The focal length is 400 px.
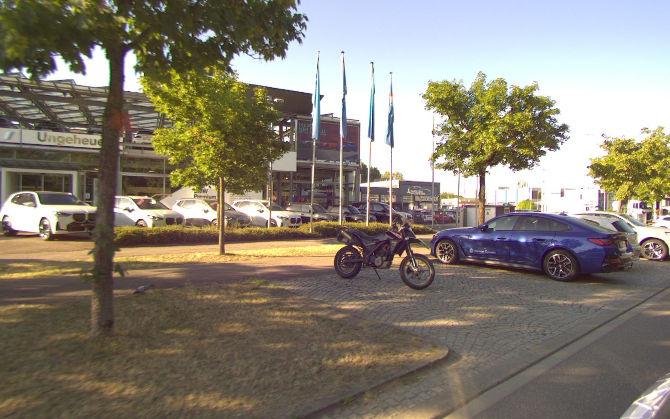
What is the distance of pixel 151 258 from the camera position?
32.7 ft

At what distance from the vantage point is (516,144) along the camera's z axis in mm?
18672

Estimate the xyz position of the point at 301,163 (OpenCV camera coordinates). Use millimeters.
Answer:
(-2551, -3367, 30149)

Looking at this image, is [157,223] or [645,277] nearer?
[645,277]

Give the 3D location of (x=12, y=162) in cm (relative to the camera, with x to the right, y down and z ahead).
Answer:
(-1800, -252, 2182)

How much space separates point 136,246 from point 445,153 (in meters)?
16.0

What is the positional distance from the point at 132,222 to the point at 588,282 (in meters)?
15.2

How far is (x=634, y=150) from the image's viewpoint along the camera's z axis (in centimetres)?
1847

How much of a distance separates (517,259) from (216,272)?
22.6 ft

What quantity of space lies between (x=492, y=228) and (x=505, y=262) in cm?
85

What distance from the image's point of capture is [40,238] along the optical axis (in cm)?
1395

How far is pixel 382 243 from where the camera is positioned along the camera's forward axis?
7679mm

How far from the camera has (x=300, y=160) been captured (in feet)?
88.5

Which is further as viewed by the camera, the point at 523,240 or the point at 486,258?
the point at 486,258

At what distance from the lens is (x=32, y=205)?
1382 centimetres

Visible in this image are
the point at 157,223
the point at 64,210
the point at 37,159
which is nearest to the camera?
the point at 64,210

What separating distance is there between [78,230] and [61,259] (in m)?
4.92

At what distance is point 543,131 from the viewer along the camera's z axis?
17.7 meters

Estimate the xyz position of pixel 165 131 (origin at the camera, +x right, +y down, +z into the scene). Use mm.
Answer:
(-6368, -2812, 14745)

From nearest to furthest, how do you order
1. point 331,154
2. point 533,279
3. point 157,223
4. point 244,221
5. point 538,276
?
point 533,279, point 538,276, point 157,223, point 244,221, point 331,154

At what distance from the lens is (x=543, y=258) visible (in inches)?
356

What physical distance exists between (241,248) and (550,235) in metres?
8.63
